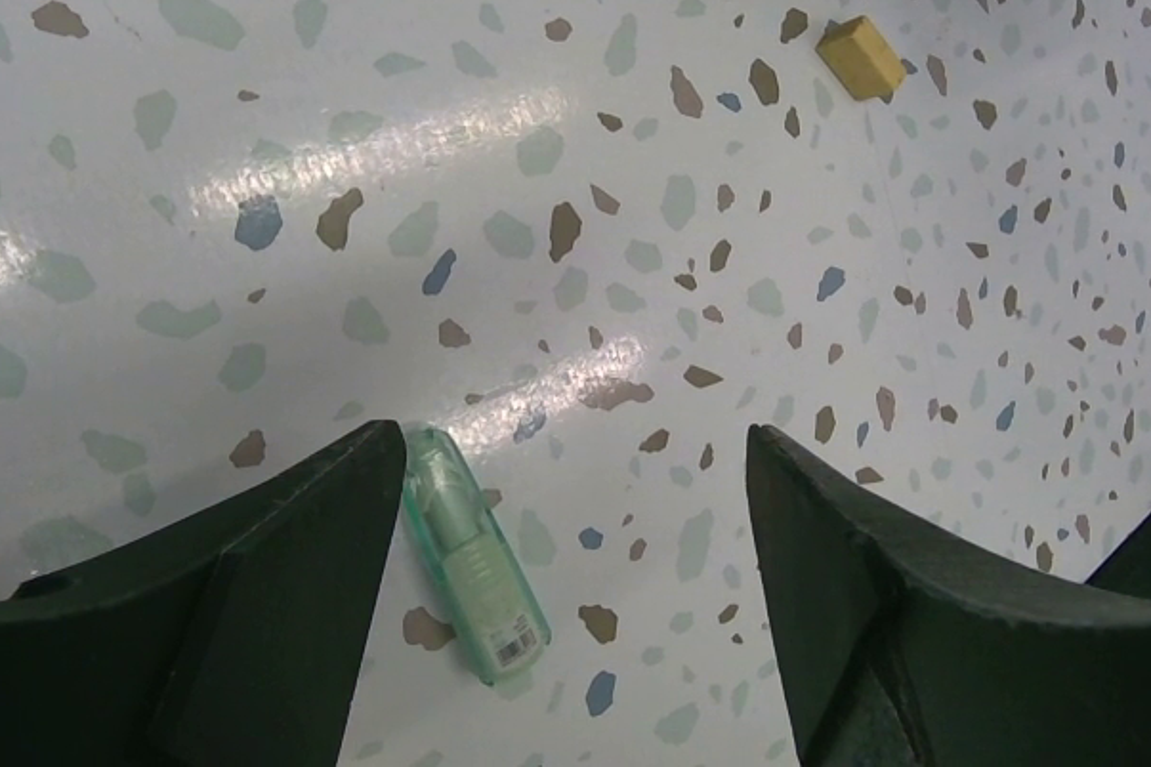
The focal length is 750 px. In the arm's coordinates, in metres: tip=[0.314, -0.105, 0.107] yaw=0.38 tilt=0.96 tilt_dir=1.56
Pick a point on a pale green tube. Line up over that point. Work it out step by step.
Pale green tube: pixel (478, 559)
Where the gripper would land: (434, 396)
Offset right in the image ≈ 0.010 m
Offset up in the image ≈ -0.049 m
Image right, in the arm's axes = (cos(yaw), sin(yaw)) = (cos(0.38), sin(0.38)) = (0.929, 0.371)
Image up, in the arm's axes = (-sin(yaw), cos(yaw)) = (-0.371, 0.929)
Move = offset right · image right + offset up · image up = 0.010 · (0.929, 0.371) + (-0.049) · (-0.371, 0.929) = (0.027, -0.042) m
Target = tip + move = (0.314, -0.105) + (0.027, -0.042) = (0.341, -0.147) m
Distance to move = √(0.027² + (-0.042)²) = 0.050 m
Already lined up (within 0.02 m)? 0.050 ≥ 0.02, so no
